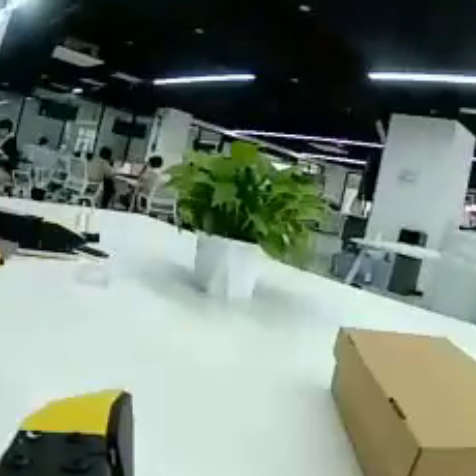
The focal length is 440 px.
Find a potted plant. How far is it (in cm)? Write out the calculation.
Location: (245, 207)
Edge pixels: (197, 231), (322, 199)
Apparent span = √((322 - 197)² + (231 - 199)²) = 129 px
Actual span ≈ 27.0 cm
Depth = focal length · actual span / apparent span = 440 · 27.0 / 129 = 92.1 cm
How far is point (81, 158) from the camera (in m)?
5.20
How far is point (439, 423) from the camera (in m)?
0.30
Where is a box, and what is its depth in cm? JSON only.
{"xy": [414, 400], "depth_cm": 33.7}
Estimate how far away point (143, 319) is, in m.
0.65
